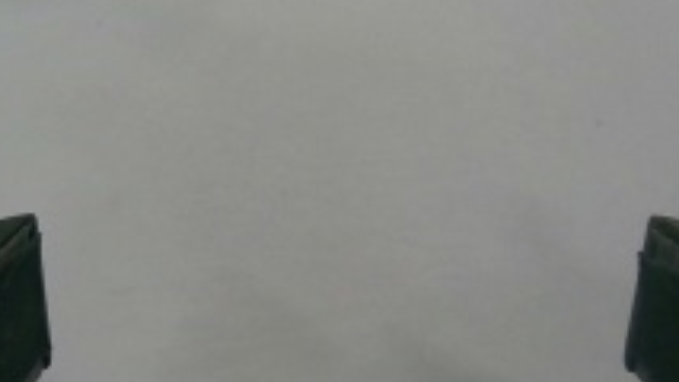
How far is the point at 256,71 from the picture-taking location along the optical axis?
157mm

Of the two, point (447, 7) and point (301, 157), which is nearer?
point (301, 157)

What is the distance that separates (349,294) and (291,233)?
0.02 m

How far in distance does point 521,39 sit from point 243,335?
0.10 m

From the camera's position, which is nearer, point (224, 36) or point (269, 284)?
point (269, 284)

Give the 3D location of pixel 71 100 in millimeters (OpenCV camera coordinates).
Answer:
(-59, -20, 147)

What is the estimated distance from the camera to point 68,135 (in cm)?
14.3

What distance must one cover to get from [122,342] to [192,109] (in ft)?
0.17

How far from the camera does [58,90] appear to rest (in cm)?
14.8

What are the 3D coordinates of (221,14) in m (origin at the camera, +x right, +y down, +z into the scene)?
(-0.028, -0.042, 0.164)

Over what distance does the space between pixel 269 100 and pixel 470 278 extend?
58 millimetres

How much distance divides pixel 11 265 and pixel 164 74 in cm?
8.2

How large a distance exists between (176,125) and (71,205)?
28 mm

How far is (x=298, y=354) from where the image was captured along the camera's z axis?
0.13m

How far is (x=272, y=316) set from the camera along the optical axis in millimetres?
129

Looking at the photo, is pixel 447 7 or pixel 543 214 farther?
pixel 447 7

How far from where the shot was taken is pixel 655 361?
3.56 inches

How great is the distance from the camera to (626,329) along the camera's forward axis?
0.451 feet

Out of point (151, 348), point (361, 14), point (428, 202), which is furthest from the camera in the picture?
point (361, 14)

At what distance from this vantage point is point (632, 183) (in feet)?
0.51

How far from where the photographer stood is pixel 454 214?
14.5cm

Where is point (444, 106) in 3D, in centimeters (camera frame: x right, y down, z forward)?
(2.3, -1.9, 15.9)

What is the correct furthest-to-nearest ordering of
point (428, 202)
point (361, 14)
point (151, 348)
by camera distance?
point (361, 14), point (428, 202), point (151, 348)
